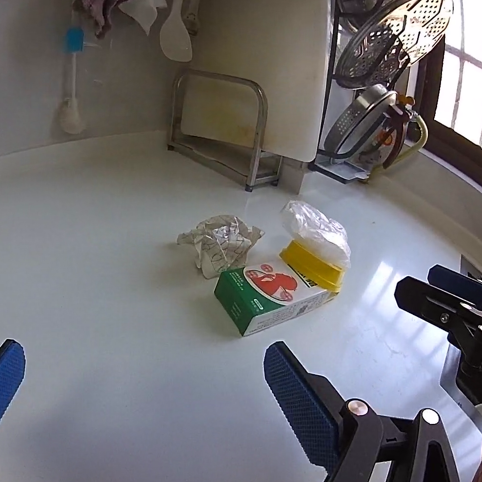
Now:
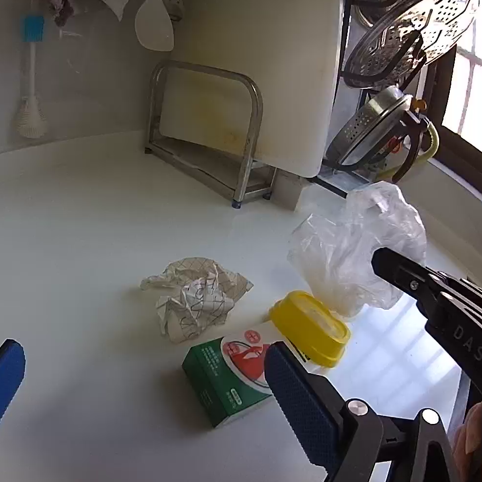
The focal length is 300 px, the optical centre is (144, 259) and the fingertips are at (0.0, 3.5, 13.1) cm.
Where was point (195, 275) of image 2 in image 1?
[220, 225]
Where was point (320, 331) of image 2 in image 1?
[320, 263]
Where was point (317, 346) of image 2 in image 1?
[320, 274]
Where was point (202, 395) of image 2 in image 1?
[231, 309]
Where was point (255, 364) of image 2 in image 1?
[271, 285]
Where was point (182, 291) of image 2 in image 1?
[212, 232]
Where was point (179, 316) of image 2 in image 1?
[210, 254]
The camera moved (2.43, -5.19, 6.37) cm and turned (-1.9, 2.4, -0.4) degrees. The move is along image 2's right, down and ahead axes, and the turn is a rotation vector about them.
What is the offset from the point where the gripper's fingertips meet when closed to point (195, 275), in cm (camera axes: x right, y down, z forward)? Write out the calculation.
Same point in image 1: (220, 225)
Lens distortion: small
With the camera's turn undone = (220, 225) rotated by (1.9, -2.4, 0.4) degrees = (207, 216)
Shift in y = 216 - 275 = -59 px
Pixels from centre = 216 - 259 = -43 px
Depth = (focal length × move down - pixels from centre × move ahead) / shift = (300 × (-5.19) - (-43) × 6.37) / (-59) = (-1557 - (-273.91)) / (-59) = -1283.09 / (-59) = 21.7 cm
Right of the camera = (x - centre x) × depth / focal length = (195 - 144) × 21.7 / 300 = 3.7 cm
Down from the camera = (y - centre y) × depth / focal length = (275 - 259) × 21.7 / 300 = 1.2 cm
From the fingertips = (right, down, depth) - fingertips = (3.7, 1.2, 21.7) - (0.0, 3.5, 13.1) = (3.7, -2.3, 8.6) cm
Is that point where the fingertips would close? no
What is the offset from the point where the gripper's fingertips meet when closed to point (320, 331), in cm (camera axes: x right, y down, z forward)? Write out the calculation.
Same point in image 1: (320, 263)
Lens distortion: too large to triangulate
Estimated depth ≈ 17.8 cm
Right of the camera ≈ 12.2 cm
Down from the camera ≈ 5.0 cm
From the fingertips = (right, down, depth) - fingertips = (12.2, 5.0, 17.8) - (0.0, 3.5, 13.1) = (12.2, 1.5, 4.7) cm
Is that point where the fingertips would close? no
